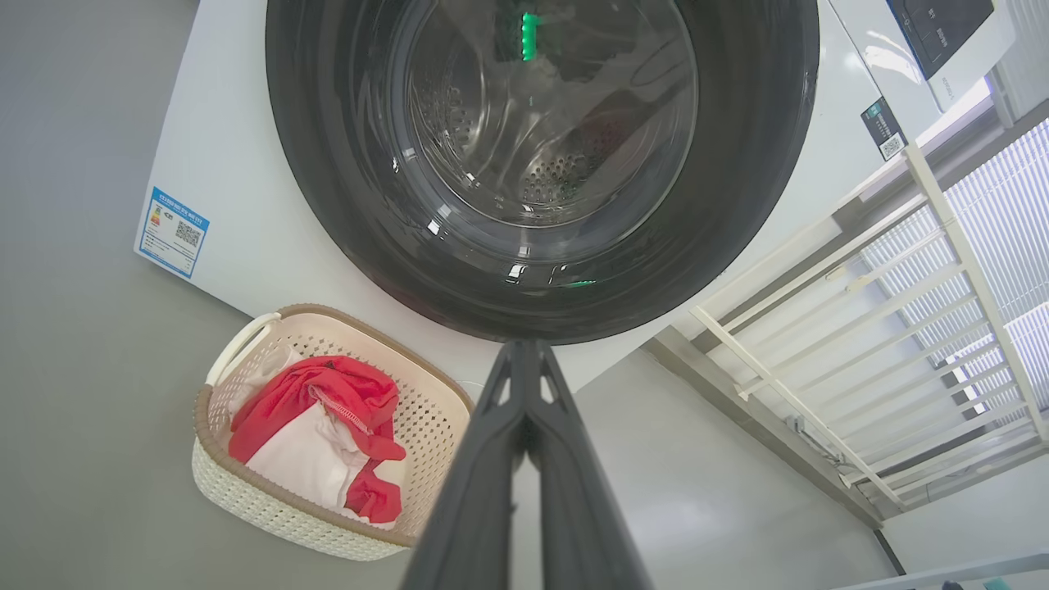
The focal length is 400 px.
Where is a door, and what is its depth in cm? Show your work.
Pixel: (328, 164)
Edges: (292, 172), (791, 172)
Apparent span = 791 - 292 = 499 px
Actual span ~ 47.3 cm
Depth = focal length * actual span / apparent span = 400 * 47.3 / 499 = 37.9 cm
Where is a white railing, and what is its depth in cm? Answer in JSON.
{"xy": [901, 327], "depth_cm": 157.2}
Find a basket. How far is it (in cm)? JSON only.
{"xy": [279, 512], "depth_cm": 33.5}
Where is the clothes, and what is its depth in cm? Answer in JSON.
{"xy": [328, 401], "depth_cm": 40.3}
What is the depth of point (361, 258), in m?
0.439
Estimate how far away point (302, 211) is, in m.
0.445
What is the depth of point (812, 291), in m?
1.557
